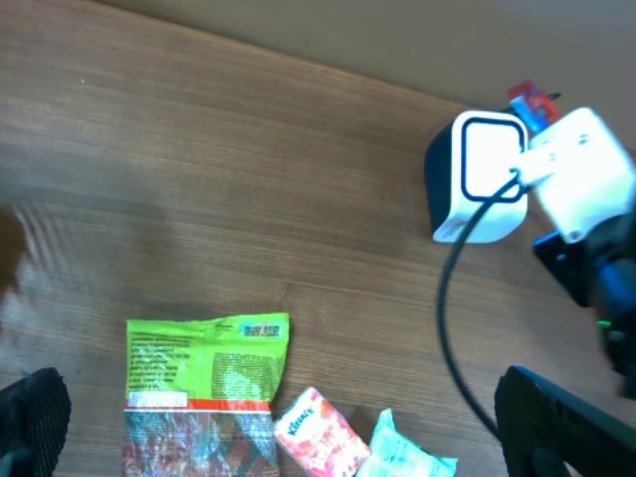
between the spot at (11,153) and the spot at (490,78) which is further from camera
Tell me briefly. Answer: The spot at (490,78) lies farther out.
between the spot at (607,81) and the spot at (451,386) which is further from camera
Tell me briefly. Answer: The spot at (607,81) lies farther out.
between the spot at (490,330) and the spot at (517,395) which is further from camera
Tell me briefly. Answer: The spot at (490,330) lies farther out.
